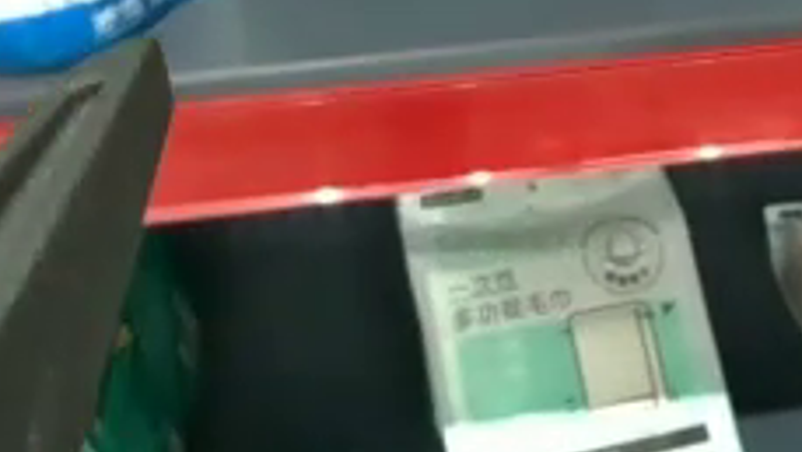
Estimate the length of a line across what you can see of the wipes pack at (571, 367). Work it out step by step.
Physical size: about 16.7 cm
Opposite edges: (432, 395), (707, 340)
Size in pixels = sqrt((707 - 432)^2 + (395 - 340)^2) = 280 px
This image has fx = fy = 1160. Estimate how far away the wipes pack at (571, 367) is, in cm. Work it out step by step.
Distance = focal length * physical size / size in pixels = 1160 * 16.7 / 280 = 69.2 cm
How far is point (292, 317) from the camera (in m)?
0.800
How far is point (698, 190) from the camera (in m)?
0.851
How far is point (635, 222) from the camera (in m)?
0.720
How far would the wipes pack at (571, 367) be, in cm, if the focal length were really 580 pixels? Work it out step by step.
Distance = focal length * physical size / size in pixels = 580 * 16.7 / 280 = 34.6 cm
